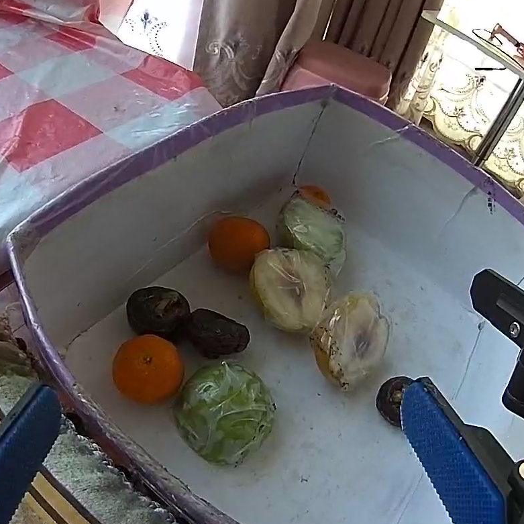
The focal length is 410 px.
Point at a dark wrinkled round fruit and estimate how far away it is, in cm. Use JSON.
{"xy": [216, 334], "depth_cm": 24.5}
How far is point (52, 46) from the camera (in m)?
0.282
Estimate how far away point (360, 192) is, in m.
0.371
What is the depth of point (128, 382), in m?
0.219
